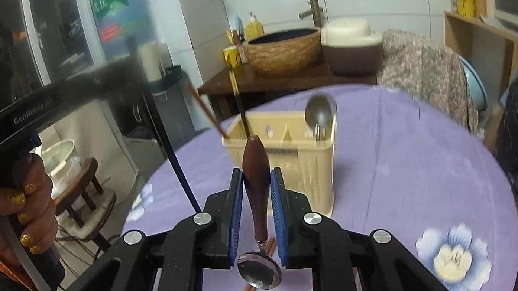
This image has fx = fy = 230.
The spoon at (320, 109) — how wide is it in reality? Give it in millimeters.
approximately 39 mm
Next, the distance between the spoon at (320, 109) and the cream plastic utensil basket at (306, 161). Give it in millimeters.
approximately 68 mm
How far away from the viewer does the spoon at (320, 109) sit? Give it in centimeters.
approximately 28.1 cm
